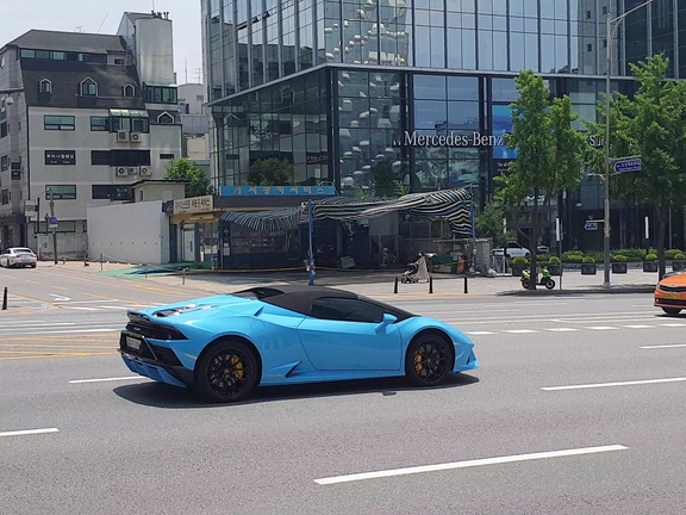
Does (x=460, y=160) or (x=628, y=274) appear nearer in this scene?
(x=628, y=274)

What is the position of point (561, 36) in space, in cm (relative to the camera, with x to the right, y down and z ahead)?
(1557, -1574, 6491)

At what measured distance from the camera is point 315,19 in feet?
194

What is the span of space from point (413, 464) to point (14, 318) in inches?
737

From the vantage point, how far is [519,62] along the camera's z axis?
6370 centimetres

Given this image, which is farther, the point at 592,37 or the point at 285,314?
the point at 592,37

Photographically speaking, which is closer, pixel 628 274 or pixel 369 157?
pixel 628 274

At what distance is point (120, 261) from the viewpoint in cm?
6724

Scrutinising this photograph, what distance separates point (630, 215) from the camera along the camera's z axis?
70065 mm

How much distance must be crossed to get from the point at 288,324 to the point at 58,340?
8.10 m

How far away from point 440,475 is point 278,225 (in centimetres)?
3859

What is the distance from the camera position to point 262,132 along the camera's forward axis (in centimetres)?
6396

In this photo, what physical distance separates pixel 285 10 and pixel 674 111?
31851 mm

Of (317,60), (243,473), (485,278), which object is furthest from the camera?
(317,60)

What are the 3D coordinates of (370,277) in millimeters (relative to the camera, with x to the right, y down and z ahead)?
(1425, 1000, 46516)

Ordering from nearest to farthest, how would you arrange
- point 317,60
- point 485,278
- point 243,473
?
1. point 243,473
2. point 485,278
3. point 317,60

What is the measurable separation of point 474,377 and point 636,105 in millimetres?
29515

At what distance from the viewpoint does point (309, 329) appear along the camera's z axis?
421 inches

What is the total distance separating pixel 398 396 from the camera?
10.8m

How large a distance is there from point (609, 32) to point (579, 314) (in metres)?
19.0

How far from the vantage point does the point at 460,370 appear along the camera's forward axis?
11.7 metres

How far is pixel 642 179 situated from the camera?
37.9 m

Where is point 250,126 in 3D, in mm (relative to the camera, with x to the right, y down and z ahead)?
(-6548, -9253, 64976)
